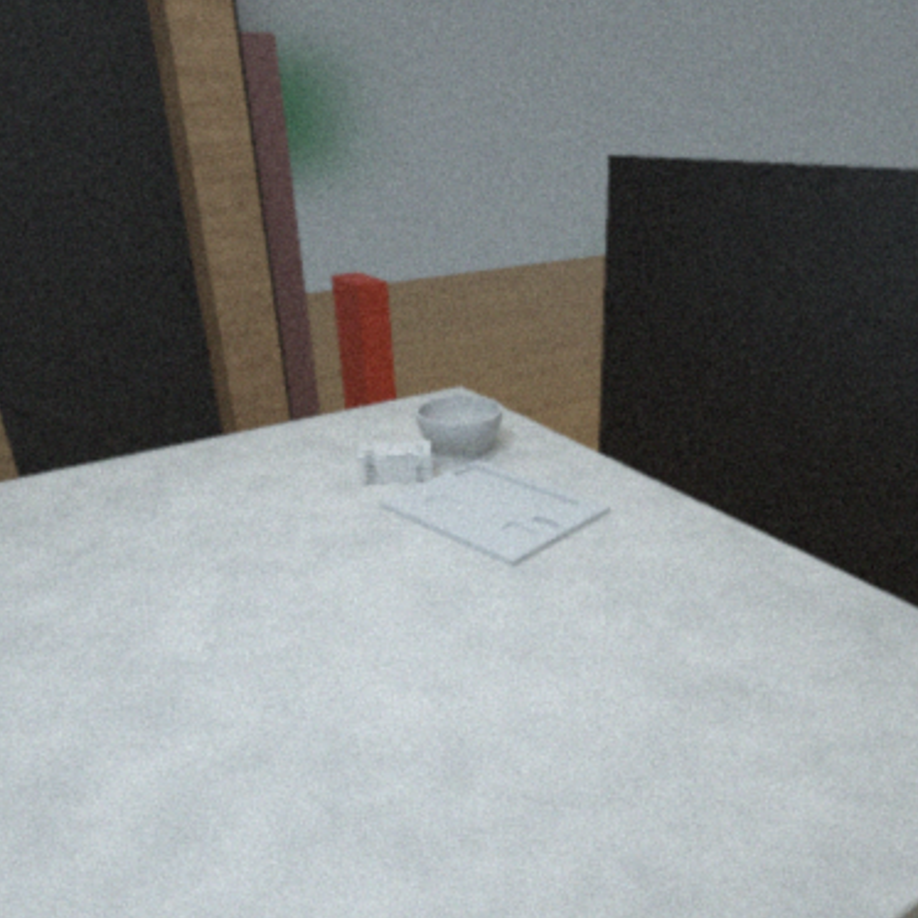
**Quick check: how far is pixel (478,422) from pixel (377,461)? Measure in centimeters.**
13.8

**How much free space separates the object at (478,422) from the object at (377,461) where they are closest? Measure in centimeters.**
1.7

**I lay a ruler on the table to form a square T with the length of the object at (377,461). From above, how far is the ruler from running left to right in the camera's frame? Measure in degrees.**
87

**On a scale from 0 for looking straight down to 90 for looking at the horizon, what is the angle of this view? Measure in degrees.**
68

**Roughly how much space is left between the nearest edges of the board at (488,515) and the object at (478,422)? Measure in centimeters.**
2.1

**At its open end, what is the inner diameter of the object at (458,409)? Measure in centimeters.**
10.6

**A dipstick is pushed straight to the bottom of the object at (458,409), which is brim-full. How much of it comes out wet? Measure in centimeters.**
5.2

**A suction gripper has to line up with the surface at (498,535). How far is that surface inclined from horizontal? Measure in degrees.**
1

